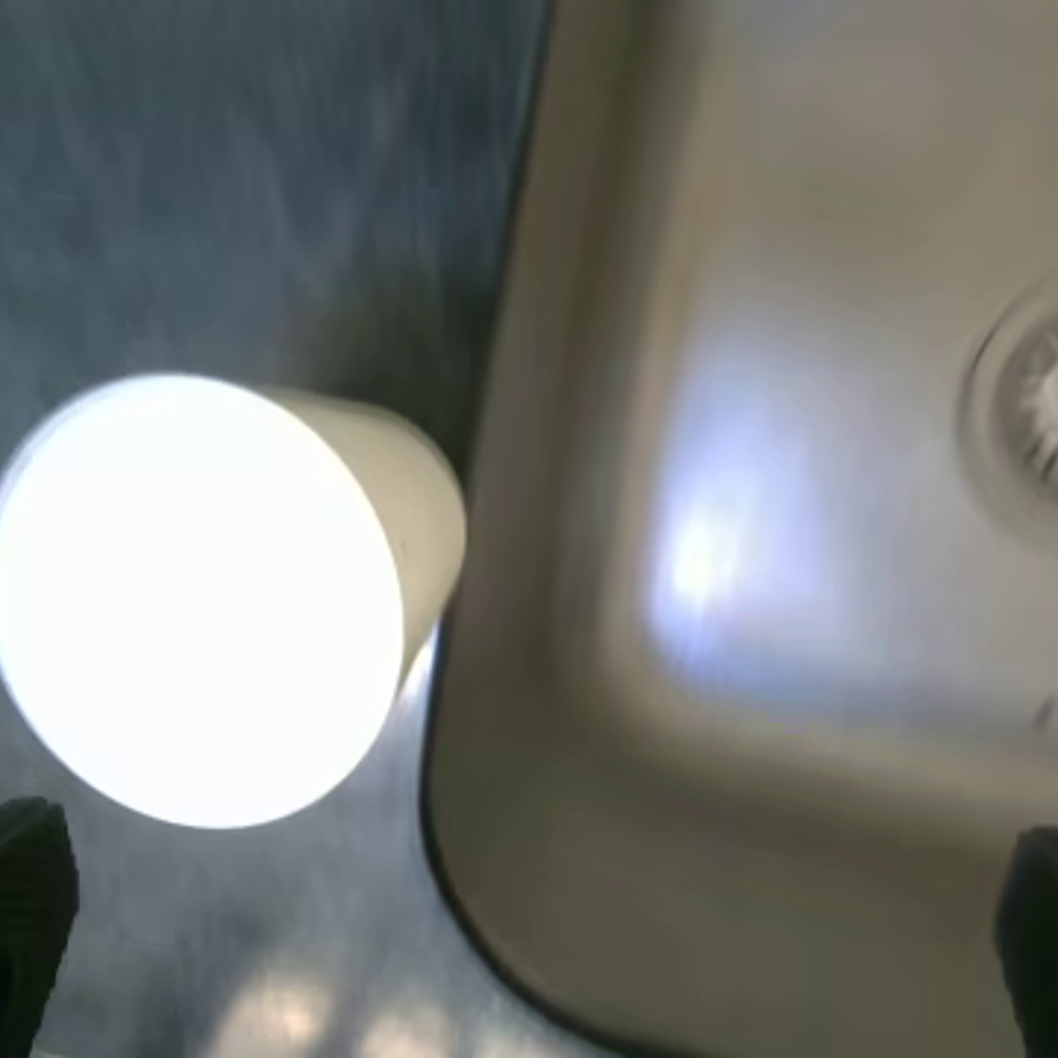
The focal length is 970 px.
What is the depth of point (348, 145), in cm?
22.7
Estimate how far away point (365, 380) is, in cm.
23.7
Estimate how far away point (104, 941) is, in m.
0.276
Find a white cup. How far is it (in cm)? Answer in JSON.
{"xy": [227, 527], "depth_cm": 15.8}
